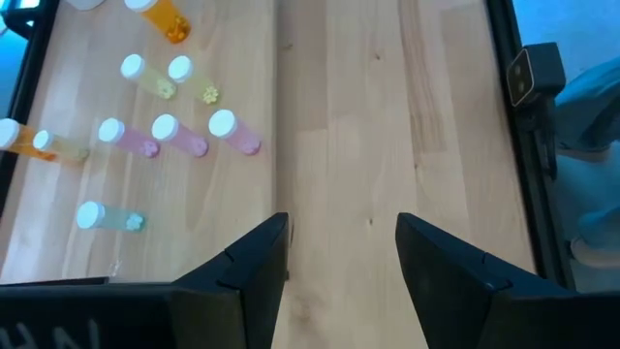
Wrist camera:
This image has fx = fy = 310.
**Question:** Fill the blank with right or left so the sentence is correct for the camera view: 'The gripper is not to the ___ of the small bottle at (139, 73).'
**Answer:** left

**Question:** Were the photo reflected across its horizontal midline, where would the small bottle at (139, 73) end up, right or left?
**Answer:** left

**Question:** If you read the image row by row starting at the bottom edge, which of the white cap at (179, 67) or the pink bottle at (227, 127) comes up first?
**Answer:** the pink bottle

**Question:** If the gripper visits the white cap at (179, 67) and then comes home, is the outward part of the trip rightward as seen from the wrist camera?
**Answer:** no

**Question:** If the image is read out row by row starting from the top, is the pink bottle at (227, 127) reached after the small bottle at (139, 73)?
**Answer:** yes

